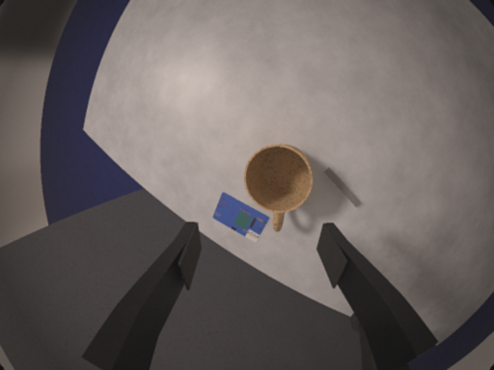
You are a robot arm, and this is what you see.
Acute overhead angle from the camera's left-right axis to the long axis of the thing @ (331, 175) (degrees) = 41 deg
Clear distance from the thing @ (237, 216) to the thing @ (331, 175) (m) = 0.107 meters
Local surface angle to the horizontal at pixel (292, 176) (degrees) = 0 deg
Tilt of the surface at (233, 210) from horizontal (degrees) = 0 deg
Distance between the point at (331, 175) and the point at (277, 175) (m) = 0.076 meters
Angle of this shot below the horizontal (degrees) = 67 deg
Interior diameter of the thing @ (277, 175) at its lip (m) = 0.071 meters
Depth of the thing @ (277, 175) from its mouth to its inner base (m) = 0.064 meters
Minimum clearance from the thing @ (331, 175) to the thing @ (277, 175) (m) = 0.020 meters
